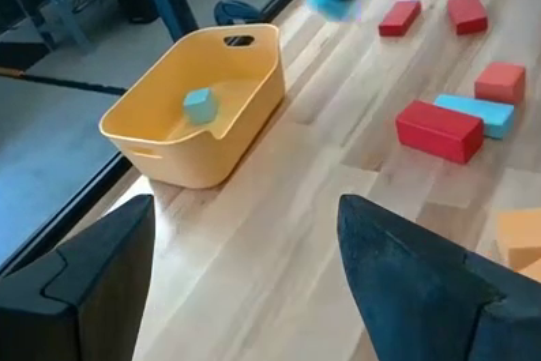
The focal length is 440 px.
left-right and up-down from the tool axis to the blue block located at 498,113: Right 22.3 centimeters, down 4.7 centimeters
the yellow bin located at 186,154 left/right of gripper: Left
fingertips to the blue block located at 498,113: 33.7 centimeters
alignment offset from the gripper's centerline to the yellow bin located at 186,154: Left 3.5 centimeters, down 9.7 centimeters
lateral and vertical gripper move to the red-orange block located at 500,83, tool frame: Right 23.1 centimeters, down 2.5 centimeters
